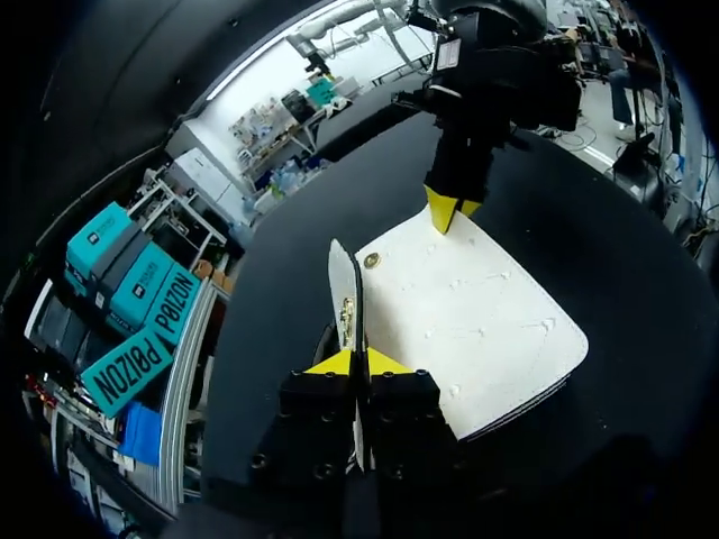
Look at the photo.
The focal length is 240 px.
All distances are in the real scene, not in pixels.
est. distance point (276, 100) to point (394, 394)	5.4m
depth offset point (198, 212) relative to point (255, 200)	-0.9m
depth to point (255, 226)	4.1m
